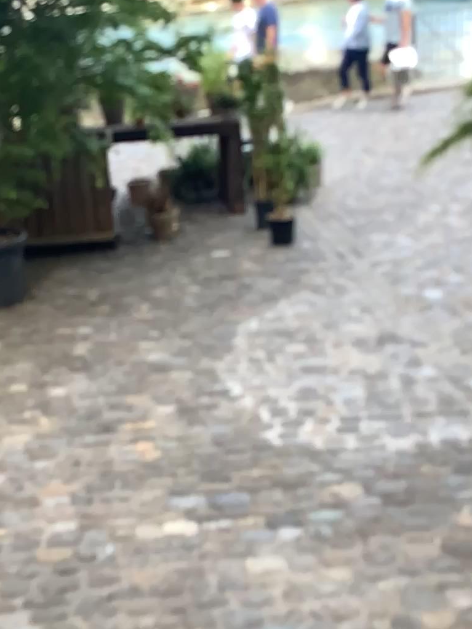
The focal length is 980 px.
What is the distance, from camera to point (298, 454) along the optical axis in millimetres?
3463

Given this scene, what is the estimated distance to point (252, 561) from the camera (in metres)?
2.81

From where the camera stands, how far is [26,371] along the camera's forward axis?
14.4ft

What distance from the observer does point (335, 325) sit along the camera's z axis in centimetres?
478

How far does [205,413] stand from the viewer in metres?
3.85

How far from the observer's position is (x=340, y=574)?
273 centimetres

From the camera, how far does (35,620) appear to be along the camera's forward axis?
2.55 m

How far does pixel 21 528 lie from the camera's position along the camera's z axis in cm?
301

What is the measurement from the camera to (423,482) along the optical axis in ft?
10.6
